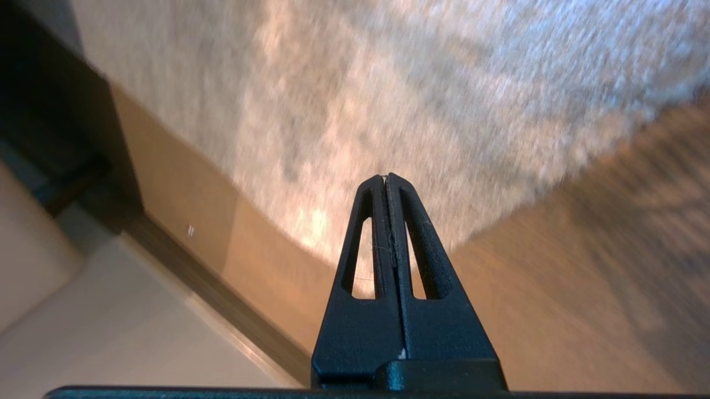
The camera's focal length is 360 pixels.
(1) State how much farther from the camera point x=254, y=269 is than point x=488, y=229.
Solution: 360 mm
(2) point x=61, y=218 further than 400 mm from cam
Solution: yep
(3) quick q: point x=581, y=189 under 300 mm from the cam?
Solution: yep
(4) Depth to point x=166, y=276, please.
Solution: 710 mm
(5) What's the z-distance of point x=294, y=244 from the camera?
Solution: 444 mm
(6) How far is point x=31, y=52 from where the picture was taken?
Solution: 518 mm
